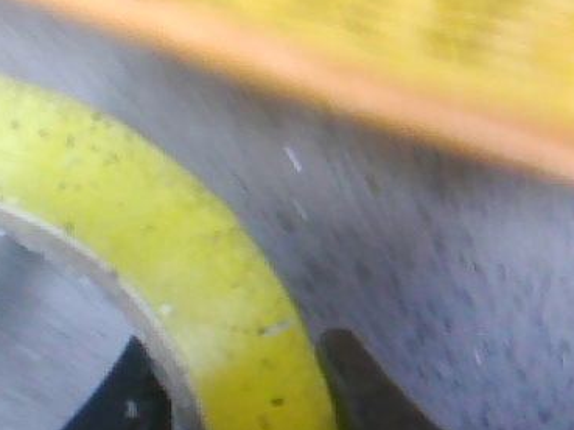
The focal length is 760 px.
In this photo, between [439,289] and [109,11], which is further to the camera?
[439,289]

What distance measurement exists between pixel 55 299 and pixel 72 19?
95mm

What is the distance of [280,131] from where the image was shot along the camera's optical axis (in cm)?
22.8

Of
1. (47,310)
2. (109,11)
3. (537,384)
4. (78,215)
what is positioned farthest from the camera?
(47,310)

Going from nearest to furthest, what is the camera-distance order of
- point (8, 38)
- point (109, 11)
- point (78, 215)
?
point (78, 215) → point (109, 11) → point (8, 38)

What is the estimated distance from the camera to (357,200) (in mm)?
218

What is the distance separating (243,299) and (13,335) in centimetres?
15.6

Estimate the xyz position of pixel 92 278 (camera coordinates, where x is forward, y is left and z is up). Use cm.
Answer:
(8.8, 2.3, -0.7)

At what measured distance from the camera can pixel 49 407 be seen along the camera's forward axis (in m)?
0.22

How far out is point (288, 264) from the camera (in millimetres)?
216

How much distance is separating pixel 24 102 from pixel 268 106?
143 millimetres

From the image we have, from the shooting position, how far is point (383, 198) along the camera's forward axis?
8.55 inches

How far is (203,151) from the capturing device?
0.757 feet

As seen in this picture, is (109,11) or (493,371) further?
(493,371)

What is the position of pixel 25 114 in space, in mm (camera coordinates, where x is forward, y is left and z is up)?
(91, 32, 12)

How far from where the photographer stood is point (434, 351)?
0.668 ft

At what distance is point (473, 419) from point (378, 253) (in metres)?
0.05

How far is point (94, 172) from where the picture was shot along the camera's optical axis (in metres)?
0.09

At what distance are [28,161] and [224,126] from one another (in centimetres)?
14.4

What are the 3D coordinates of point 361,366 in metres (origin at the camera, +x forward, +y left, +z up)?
(0.102, -0.010, -0.020)

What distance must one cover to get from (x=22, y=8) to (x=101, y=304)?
109mm

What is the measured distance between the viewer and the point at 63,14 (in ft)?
0.83

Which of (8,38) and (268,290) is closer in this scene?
(268,290)
